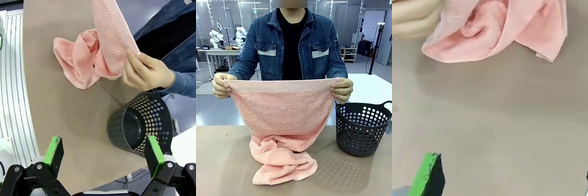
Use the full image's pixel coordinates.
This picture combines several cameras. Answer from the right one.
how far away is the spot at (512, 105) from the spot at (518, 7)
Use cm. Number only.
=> 22.4
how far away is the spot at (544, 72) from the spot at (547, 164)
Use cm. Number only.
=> 20.8
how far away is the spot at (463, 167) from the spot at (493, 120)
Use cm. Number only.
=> 12.7
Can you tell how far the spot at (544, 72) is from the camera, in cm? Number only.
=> 59.1
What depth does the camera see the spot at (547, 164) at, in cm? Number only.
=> 54.6
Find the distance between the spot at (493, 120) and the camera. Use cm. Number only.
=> 59.3
